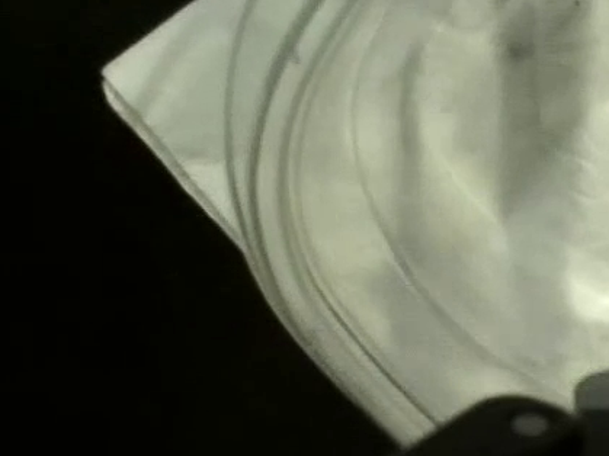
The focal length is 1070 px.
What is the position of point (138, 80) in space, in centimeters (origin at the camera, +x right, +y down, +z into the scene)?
(-3.7, -3.4, 25.5)

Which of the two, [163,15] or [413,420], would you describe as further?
[163,15]

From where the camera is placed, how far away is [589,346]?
0.272 metres

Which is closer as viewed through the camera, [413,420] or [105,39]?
[413,420]

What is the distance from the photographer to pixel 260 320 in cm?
27.5

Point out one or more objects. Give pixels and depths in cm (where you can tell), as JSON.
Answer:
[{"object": "white napkin", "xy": [191, 60], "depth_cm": 25.3}, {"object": "clear plastic bowl", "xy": [438, 220]}]

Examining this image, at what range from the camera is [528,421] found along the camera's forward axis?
11.7 cm

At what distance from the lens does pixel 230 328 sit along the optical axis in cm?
27.6

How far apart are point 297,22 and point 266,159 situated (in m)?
0.022

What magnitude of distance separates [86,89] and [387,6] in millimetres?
72

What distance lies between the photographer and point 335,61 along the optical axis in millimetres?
253

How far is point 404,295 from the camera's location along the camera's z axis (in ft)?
0.884

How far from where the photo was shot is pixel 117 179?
0.870 ft

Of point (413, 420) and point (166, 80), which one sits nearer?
point (413, 420)

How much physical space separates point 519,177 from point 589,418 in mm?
139

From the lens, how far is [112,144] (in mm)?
263

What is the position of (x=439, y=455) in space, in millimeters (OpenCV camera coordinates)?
(14, 25, 114)

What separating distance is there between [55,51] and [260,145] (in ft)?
0.333
